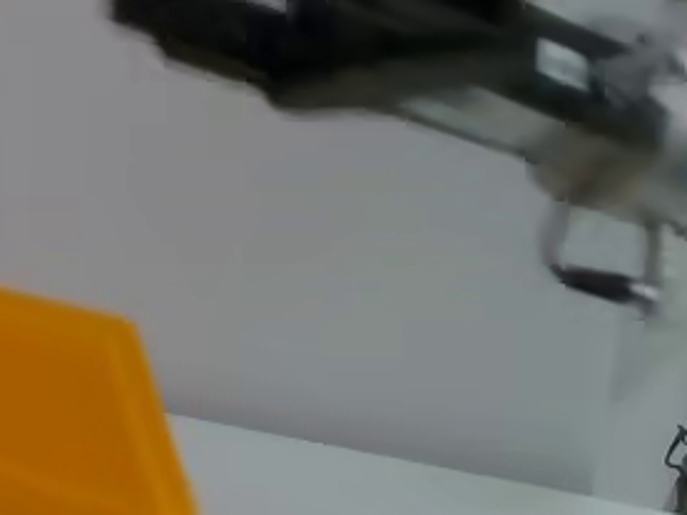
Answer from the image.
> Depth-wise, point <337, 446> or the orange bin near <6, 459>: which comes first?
The orange bin near <6, 459>, by the look of it.
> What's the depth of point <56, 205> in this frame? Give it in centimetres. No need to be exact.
Roughly 88 centimetres from the viewpoint.
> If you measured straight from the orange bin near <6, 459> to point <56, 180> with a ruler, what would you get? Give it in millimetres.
The distance is about 367 millimetres.
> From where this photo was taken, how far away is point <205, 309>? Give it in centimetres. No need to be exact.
87 centimetres or so.
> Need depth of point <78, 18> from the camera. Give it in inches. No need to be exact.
Its depth is about 34 inches.
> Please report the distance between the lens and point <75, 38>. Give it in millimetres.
Maybe 865 millimetres.
